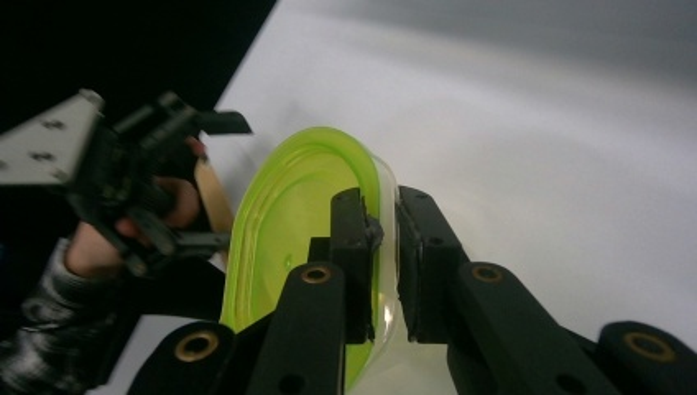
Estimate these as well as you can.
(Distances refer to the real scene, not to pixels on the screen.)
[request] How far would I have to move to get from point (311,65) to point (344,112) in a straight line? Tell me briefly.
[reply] Estimated: 9.1 cm.
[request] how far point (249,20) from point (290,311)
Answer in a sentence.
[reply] That's roughly 53.9 cm.
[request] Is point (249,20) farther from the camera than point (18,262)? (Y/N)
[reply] N
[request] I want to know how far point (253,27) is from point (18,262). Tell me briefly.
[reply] ~114.5 cm
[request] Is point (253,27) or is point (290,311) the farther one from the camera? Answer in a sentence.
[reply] Point (253,27) is further away.
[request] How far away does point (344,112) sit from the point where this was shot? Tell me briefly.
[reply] About 26.7 cm from the camera.
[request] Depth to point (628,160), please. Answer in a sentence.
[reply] I'd say 13.0 cm.
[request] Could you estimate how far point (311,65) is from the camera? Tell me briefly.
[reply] Close to 33.0 cm.
